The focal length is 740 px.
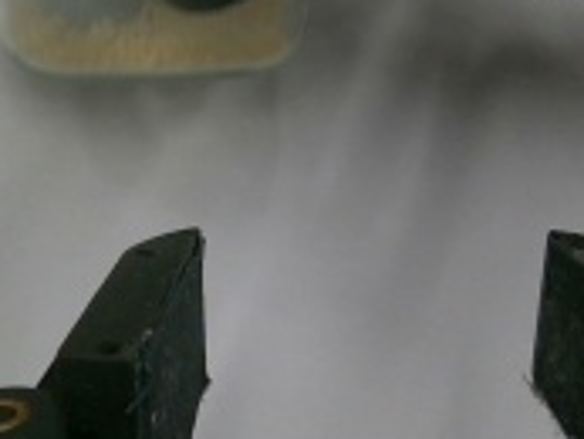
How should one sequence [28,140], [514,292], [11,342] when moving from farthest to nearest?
[514,292] → [28,140] → [11,342]

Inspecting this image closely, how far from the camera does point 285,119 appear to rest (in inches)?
8.26

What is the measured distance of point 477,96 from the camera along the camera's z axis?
0.780 ft

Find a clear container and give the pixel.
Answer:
[126, 1]

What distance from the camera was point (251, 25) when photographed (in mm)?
191

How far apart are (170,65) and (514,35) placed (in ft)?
0.425

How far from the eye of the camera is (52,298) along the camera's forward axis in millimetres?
163

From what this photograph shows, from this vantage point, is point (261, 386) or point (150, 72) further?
point (150, 72)

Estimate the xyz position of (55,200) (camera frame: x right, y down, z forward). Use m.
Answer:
(-0.056, -0.004, 0.176)

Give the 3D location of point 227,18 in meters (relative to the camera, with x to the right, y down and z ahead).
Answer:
(-0.016, -0.049, 0.186)

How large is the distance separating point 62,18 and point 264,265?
2.93 inches

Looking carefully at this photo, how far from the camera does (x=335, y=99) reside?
0.719 feet

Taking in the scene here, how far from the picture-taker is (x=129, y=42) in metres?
0.182

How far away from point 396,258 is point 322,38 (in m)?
0.075

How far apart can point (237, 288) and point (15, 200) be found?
0.056 meters

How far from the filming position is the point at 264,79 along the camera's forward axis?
0.704 ft

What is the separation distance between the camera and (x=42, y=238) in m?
0.170

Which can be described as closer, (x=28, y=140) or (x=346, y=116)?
(x=28, y=140)
